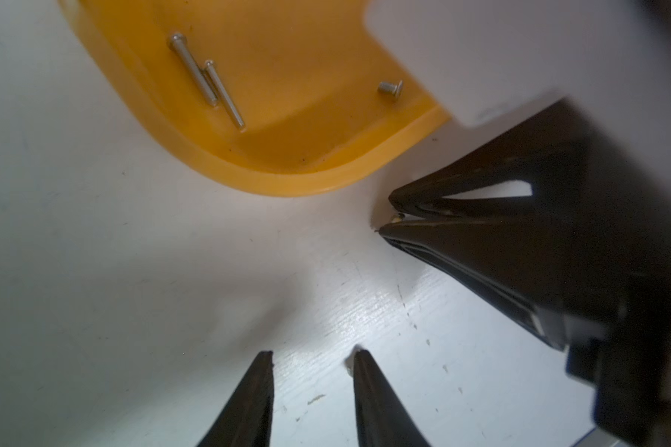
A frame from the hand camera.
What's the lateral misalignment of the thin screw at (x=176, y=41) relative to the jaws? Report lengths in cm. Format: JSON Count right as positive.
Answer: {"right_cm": -6.7}
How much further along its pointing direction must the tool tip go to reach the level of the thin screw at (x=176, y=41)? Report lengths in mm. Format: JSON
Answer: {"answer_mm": 82}
